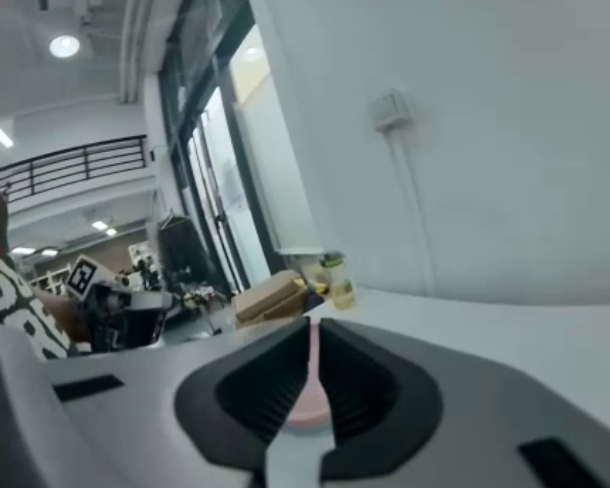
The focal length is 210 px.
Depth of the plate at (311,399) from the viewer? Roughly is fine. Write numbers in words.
Thirty-three centimetres.
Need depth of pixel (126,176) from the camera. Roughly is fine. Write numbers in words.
Three hundred fifty-eight centimetres.
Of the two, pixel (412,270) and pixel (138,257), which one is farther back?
Pixel (138,257).
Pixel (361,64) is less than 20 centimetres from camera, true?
No.
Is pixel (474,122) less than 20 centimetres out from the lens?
No.
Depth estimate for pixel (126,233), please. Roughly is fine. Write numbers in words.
Four hundred fifty-three centimetres.
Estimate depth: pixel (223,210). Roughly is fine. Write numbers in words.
Two hundred twenty-one centimetres.
